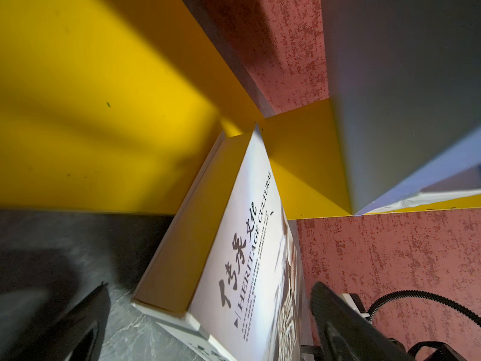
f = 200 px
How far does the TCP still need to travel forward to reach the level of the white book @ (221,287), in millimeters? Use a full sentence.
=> For the fingertips to be even with the white book @ (221,287), the arm must advance 17 mm.
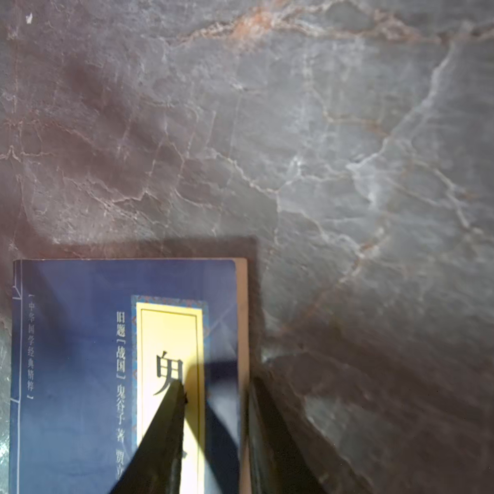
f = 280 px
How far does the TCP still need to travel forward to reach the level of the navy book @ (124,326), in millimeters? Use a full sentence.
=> For the fingertips to be even with the navy book @ (124,326), the arm must advance 21 mm.
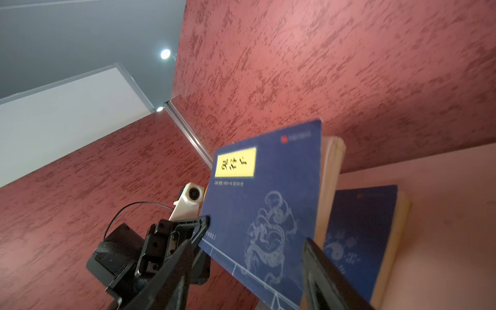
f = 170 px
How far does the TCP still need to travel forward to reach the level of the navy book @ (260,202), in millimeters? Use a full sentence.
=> For the fingertips to be even with the navy book @ (260,202), the arm must advance 60 mm.
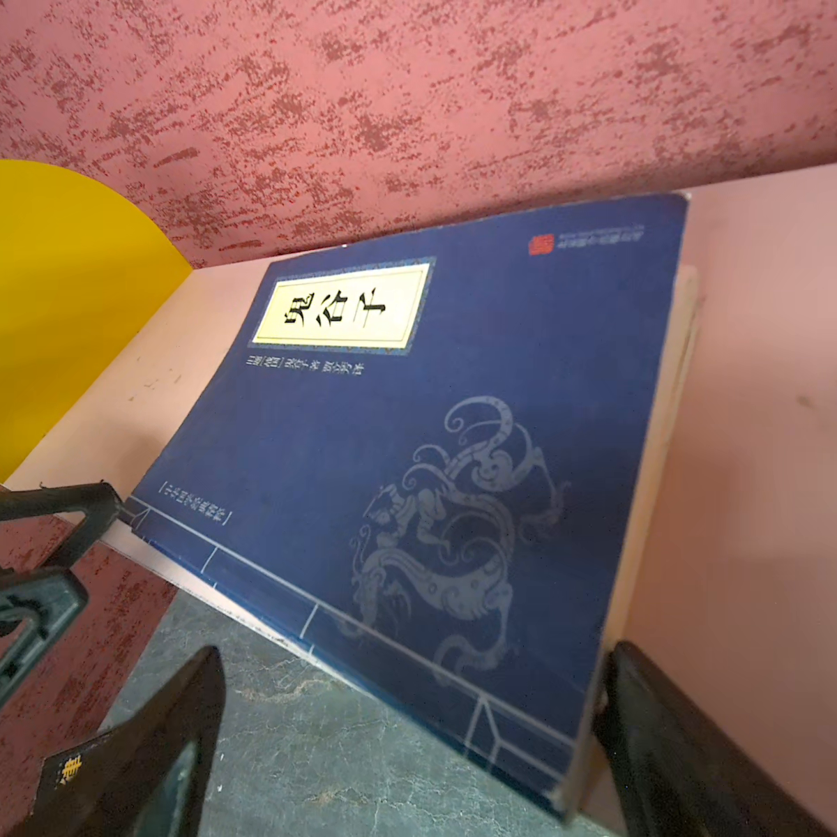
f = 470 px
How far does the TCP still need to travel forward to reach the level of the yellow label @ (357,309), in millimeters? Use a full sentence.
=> For the fingertips to be even with the yellow label @ (357,309), the arm must advance 112 mm.
